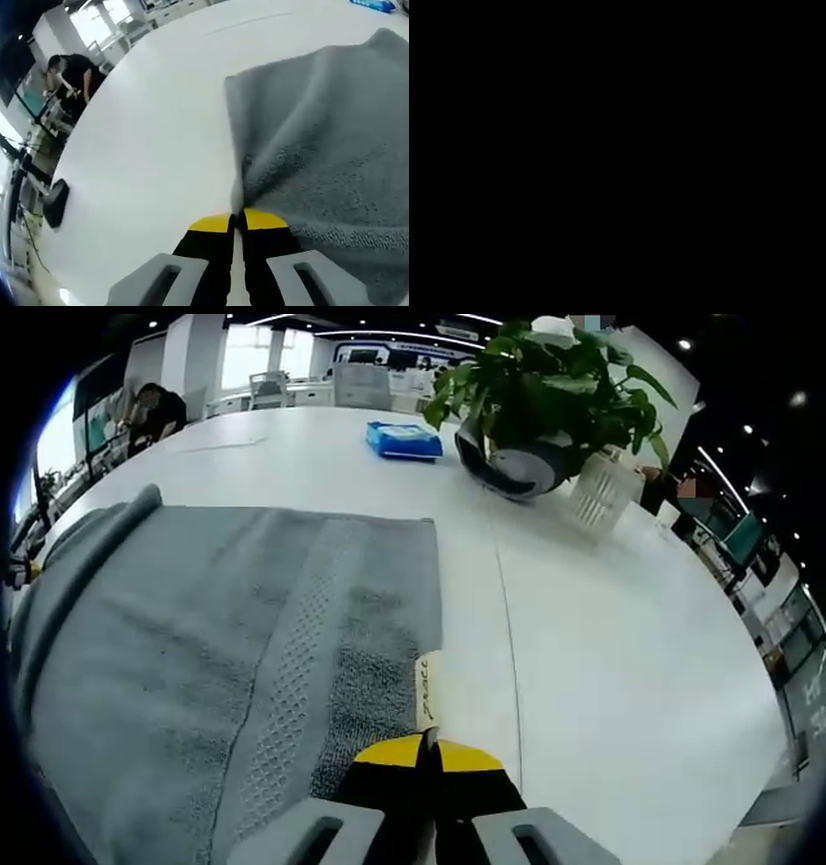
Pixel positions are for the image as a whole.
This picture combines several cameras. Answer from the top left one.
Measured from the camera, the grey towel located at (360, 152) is 9.6 cm away.
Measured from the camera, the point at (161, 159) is 19.3 cm away.
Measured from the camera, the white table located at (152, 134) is 22.6 cm away.
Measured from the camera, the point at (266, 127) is 14.6 cm away.
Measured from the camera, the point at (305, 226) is 9.7 cm away.
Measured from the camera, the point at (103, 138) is 29.3 cm away.
